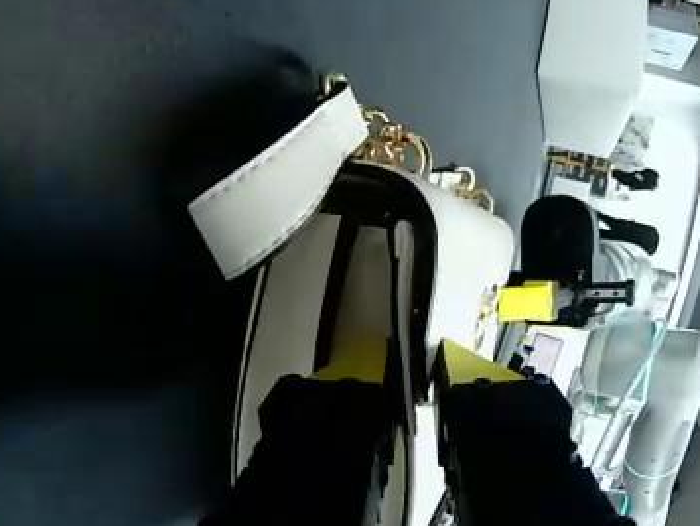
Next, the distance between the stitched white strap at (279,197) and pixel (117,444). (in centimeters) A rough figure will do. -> 8 cm
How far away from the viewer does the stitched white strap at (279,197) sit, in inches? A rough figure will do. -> 4 in
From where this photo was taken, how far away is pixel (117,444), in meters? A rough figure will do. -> 0.09 m
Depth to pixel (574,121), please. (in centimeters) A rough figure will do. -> 59 cm
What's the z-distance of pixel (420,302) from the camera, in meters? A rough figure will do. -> 0.11 m
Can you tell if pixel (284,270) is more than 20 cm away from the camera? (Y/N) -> N
